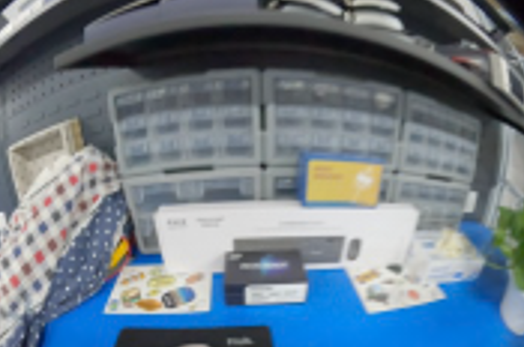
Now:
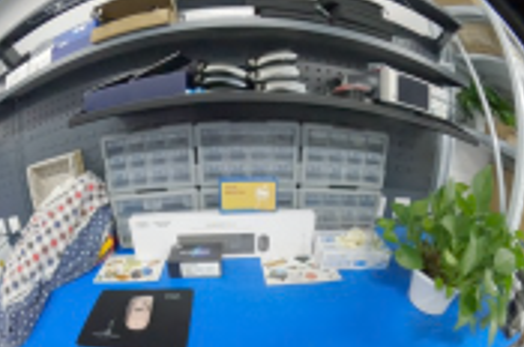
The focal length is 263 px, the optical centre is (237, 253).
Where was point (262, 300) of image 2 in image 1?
[371, 339]
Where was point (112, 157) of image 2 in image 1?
[125, 119]
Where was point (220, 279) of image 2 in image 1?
[303, 306]
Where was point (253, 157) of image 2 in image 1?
[344, 126]
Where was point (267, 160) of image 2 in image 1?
[363, 132]
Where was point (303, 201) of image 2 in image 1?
[399, 193]
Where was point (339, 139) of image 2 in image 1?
[440, 118]
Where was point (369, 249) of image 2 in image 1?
[468, 258]
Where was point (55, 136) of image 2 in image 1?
[45, 104]
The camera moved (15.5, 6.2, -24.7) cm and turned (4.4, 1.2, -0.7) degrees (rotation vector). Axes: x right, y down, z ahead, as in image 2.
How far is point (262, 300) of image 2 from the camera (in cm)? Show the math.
In image 1: (371, 339)
Lens distortion: too large to triangulate
Depth by eye: about 61.7 cm
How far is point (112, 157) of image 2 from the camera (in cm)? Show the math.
In image 1: (125, 119)
Lens distortion: too large to triangulate
Depth by eye: about 68.8 cm
